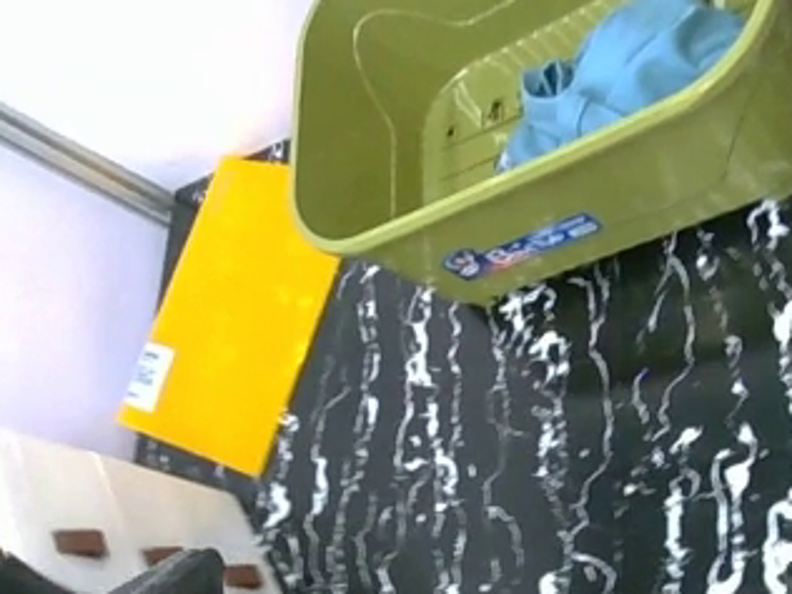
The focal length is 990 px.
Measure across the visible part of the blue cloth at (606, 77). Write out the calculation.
Real size ≈ 18.0 cm
Opposite edges: (508, 143), (711, 8)
Apparent size = √((711 − 508)² + (143 − 8)²) = 244 px
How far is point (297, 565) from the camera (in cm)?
86.8
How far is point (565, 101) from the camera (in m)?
0.688
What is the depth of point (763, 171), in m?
0.645
